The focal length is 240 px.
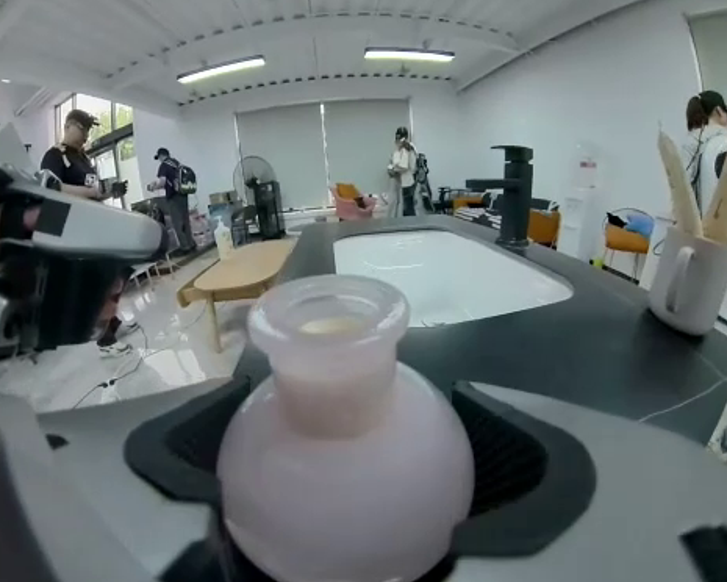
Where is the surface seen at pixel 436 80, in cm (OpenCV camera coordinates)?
(148.5, -400.4, 345.2)

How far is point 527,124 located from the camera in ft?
7.948

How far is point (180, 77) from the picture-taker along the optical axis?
1758 millimetres

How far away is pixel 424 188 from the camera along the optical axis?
3.388 metres

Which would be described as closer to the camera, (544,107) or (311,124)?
(544,107)

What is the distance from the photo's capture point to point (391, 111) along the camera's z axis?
380.3 centimetres

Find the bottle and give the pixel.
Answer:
(330, 410)

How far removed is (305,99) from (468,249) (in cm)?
471.2

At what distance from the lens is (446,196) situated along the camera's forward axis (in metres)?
4.190

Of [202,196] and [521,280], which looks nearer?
[521,280]

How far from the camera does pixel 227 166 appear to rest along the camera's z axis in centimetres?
381.4

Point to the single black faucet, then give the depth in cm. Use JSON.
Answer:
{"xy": [516, 190], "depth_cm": 35.9}

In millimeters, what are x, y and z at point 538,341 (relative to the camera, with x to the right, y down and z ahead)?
(137, 42, 163)

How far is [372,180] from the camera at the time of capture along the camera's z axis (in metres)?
4.354

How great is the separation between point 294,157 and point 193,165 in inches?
83.60

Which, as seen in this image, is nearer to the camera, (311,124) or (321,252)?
(321,252)

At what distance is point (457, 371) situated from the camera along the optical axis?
14.6 cm

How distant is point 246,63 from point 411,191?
279.3cm

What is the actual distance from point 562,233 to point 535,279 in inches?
108.64
